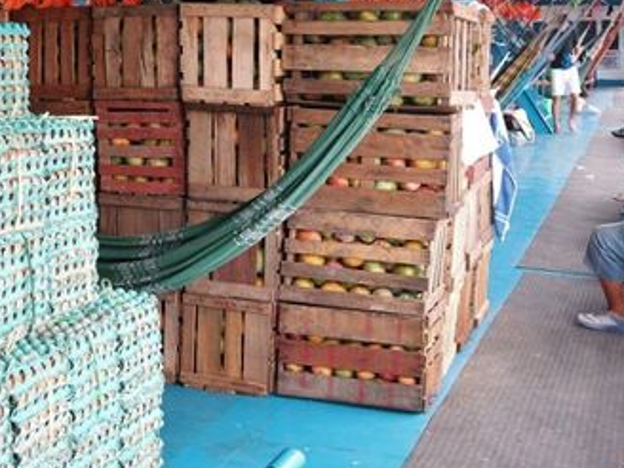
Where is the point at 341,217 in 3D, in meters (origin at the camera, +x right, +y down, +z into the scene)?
(0.16, -0.09, 4.99)

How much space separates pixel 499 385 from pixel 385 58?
1976mm

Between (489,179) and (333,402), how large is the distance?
2077 mm

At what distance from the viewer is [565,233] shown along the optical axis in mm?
9356

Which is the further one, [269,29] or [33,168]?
[269,29]

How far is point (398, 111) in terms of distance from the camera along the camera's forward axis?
4929 mm

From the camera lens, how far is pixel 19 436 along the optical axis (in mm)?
3189

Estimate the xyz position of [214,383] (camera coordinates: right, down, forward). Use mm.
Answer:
(-558, 842, 5246)

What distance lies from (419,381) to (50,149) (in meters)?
2.40

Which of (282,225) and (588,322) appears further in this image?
(588,322)

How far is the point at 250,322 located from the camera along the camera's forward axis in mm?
5173

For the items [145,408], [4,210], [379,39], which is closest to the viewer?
[4,210]

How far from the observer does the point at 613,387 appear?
5.29m

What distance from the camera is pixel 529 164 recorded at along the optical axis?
14.2 metres

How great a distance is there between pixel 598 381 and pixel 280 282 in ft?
6.16

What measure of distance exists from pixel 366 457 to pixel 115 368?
1338mm

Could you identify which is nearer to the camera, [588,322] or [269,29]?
[269,29]

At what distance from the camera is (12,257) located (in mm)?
3335

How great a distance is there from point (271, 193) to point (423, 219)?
2.79ft

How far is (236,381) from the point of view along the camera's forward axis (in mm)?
5215

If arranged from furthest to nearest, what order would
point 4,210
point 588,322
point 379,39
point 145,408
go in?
point 588,322 > point 379,39 > point 145,408 > point 4,210

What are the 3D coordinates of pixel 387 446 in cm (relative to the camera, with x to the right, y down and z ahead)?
(36, 102, 456)

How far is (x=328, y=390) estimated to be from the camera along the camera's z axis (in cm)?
510
